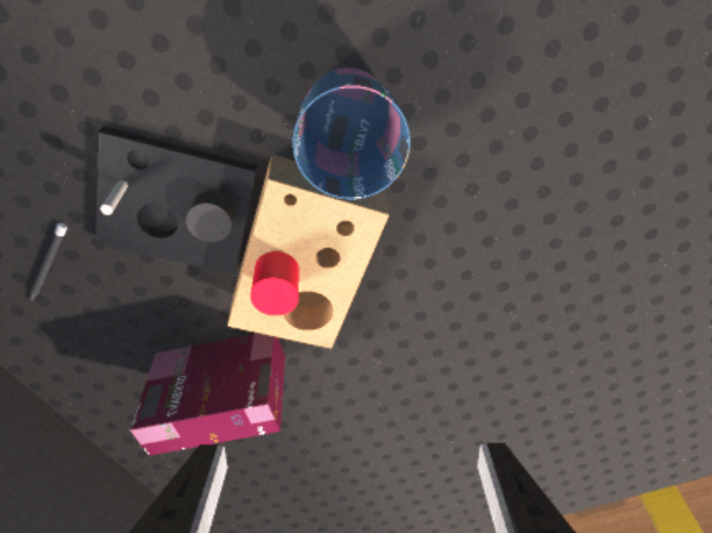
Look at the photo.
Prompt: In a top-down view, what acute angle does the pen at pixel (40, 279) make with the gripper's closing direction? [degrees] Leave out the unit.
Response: 56

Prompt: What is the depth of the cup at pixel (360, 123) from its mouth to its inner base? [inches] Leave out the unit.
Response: 2.8

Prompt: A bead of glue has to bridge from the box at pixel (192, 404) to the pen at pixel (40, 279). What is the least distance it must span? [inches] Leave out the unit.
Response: 5.1

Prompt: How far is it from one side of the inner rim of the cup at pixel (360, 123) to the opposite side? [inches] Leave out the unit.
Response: 3.2

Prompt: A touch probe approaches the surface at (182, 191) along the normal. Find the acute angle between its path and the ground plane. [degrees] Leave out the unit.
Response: 90

